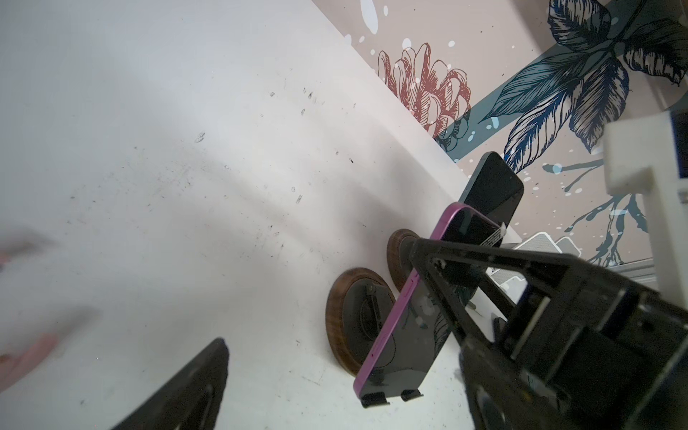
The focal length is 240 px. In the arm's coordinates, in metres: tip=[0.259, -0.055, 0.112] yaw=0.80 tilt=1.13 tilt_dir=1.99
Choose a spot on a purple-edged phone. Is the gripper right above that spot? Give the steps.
Purple-edged phone: pixel (406, 335)
Spot straight below the gripper: (244, 356)
Gap right in the picture ≈ 0.089 m
Gap up in the picture ≈ 0.010 m
Picture right, in the arm's axes = (cos(yaw), sin(yaw)) = (cos(0.80), sin(0.80)) = (0.697, 0.717)
Picture up, in the arm's axes = (-sin(yaw), cos(yaw)) = (-0.717, 0.697)
Move = gap right × picture right + gap up × picture up = 0.089 × (0.697, 0.717) + 0.010 × (-0.717, 0.697) = (0.055, 0.071) m
Goal = tip + move = (0.259, -0.055) + (0.055, 0.071) = (0.314, 0.016) m
Length of the move = √(0.055² + 0.071²) = 0.090 m
Lined up (within 0.02 m)? 0.090 ≥ 0.02, so no
